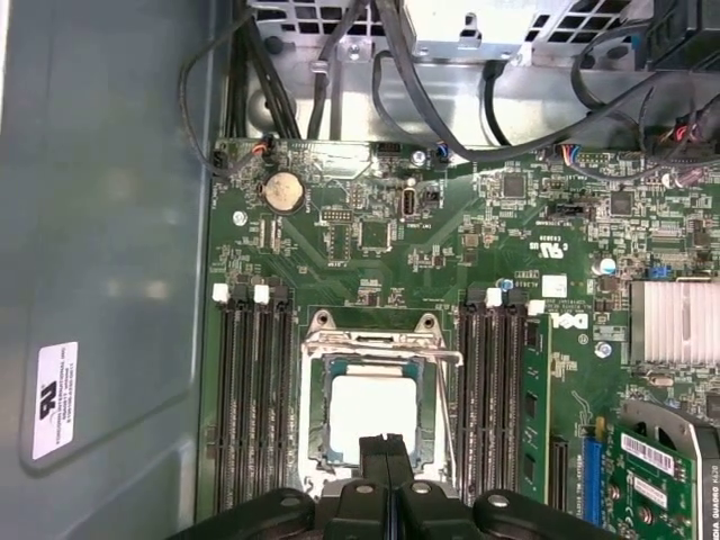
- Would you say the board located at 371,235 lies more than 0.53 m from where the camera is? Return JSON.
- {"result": false}
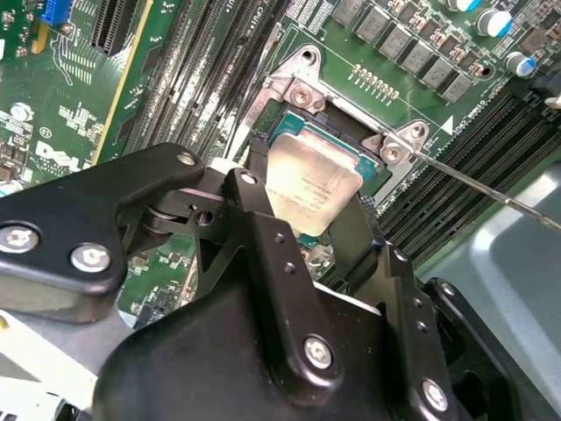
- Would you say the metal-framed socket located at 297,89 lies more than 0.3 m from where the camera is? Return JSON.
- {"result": false}
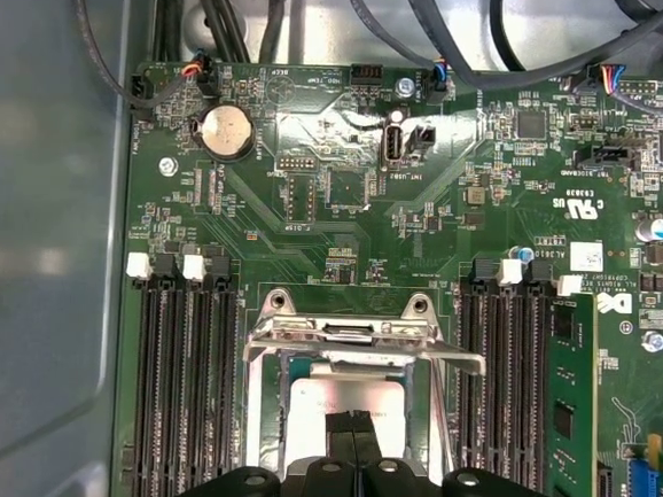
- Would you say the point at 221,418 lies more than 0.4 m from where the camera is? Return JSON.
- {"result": false}
